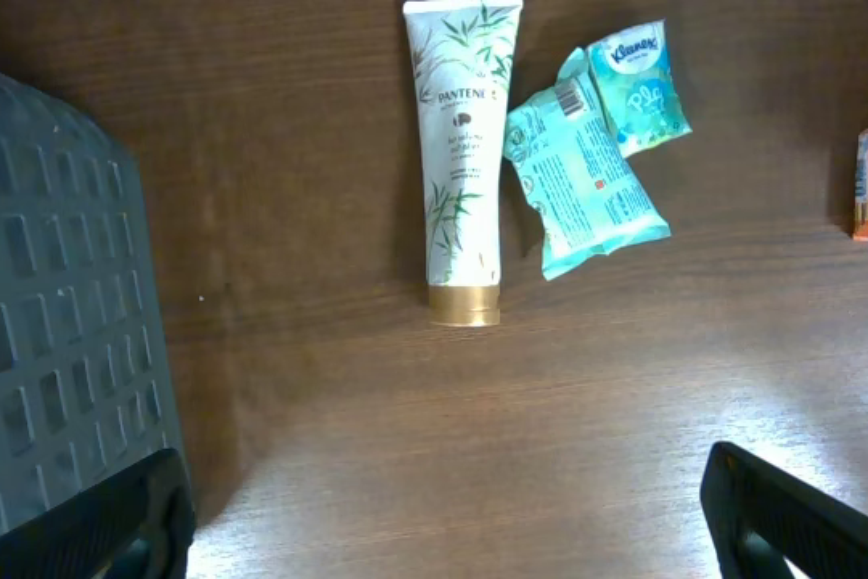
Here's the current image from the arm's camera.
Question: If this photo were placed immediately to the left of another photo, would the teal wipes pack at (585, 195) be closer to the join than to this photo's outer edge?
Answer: yes

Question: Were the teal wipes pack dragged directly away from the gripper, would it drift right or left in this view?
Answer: right

